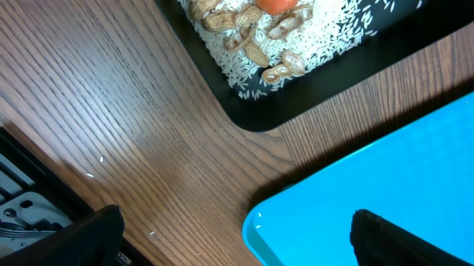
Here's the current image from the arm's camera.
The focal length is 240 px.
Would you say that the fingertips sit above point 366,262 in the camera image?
Yes.

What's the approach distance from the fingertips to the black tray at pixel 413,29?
Along the tool axis, the black tray at pixel 413,29 sits beyond the tool tip by 11.5 centimeters.

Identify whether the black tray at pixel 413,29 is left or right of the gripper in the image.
The black tray at pixel 413,29 lies to the gripper's right.

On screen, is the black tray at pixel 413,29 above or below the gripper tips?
The black tray at pixel 413,29 appears above the gripper tips in the photo.

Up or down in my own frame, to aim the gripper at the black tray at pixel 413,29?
For pointing at the black tray at pixel 413,29, the required vertical shift in the gripper frame is up.

